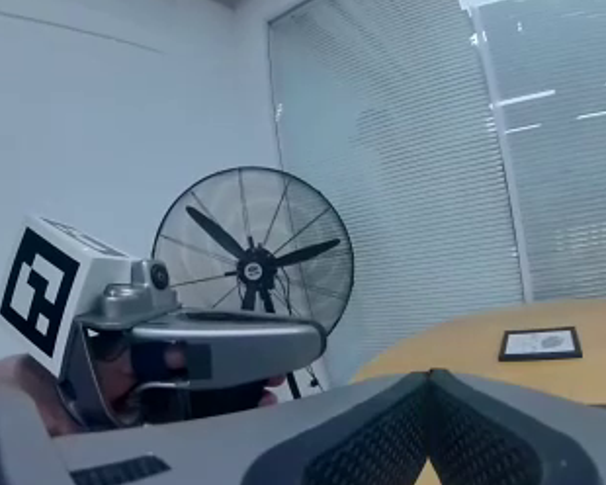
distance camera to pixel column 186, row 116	4.9 ft
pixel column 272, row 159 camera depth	5.1 ft
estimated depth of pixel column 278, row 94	5.0 ft
